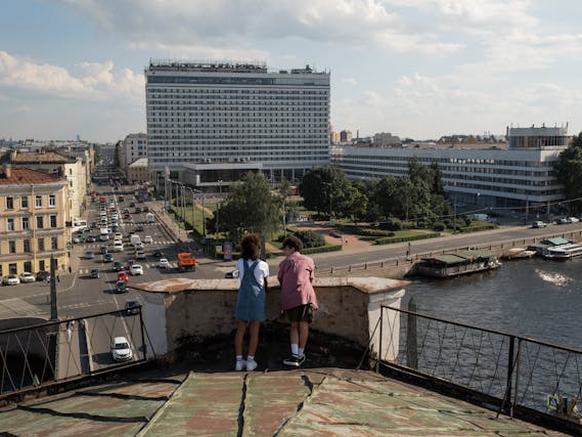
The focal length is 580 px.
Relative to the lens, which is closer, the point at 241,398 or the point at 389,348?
the point at 241,398

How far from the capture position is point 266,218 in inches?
1665

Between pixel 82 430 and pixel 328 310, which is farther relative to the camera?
pixel 328 310

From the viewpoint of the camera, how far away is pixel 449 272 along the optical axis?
37668 millimetres

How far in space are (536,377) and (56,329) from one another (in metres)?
17.4

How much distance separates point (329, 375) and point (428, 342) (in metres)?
18.4

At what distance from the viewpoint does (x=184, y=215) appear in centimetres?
6385

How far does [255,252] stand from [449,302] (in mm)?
27246

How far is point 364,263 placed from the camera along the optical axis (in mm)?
37962

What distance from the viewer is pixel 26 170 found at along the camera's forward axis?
37.7 metres

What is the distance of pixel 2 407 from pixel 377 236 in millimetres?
44376

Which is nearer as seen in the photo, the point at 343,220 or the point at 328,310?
the point at 328,310

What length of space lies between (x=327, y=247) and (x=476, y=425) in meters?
39.0

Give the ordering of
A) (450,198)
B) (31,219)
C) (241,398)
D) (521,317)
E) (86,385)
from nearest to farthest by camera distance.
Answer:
(241,398) < (86,385) < (521,317) < (31,219) < (450,198)

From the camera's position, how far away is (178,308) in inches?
248

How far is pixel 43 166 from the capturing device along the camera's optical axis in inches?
2145

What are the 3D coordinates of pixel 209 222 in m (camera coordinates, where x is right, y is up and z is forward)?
(-7.09, -0.36, 50.12)

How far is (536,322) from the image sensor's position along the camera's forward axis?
26.6 metres

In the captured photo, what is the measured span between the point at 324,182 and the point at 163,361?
178 ft

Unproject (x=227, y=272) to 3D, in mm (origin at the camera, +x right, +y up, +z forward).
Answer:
(-3859, -3303, 35220)

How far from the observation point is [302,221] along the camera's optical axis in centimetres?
5865

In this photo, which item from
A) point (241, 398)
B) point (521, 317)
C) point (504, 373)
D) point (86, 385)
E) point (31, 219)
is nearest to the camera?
point (241, 398)

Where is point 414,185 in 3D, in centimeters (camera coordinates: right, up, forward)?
(1191, 314, 5547)
